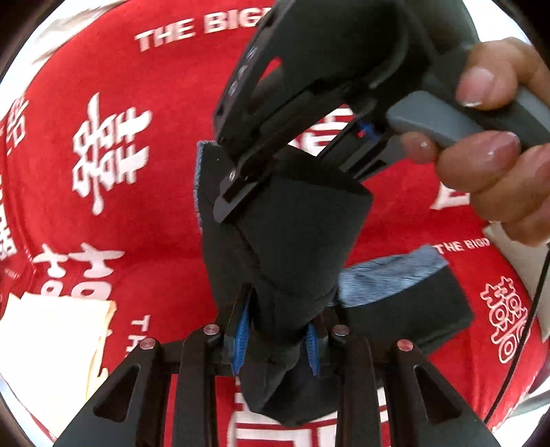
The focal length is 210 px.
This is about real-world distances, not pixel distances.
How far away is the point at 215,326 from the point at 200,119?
0.282m

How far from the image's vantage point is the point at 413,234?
379 mm

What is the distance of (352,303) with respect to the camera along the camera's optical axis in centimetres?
25.2

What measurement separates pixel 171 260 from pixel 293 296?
354mm

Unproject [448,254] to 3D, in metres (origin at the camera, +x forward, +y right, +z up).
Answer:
(0.341, 0.362, -0.041)

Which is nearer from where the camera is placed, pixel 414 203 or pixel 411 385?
pixel 411 385

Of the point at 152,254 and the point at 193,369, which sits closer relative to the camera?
the point at 193,369

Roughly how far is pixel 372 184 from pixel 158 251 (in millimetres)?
398

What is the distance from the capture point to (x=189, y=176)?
295mm

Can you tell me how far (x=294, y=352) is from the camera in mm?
102

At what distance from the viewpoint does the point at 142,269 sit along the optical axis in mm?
355

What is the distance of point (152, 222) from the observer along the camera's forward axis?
326 millimetres

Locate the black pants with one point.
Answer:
(292, 241)

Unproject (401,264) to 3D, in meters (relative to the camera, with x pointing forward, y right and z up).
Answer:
(0.289, 0.194, -0.047)

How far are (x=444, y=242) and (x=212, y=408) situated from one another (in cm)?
50.7

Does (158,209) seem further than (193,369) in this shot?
Yes

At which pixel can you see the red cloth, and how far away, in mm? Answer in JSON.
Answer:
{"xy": [138, 214], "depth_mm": 312}

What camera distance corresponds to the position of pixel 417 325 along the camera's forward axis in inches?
8.49

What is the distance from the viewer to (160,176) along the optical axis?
287 mm
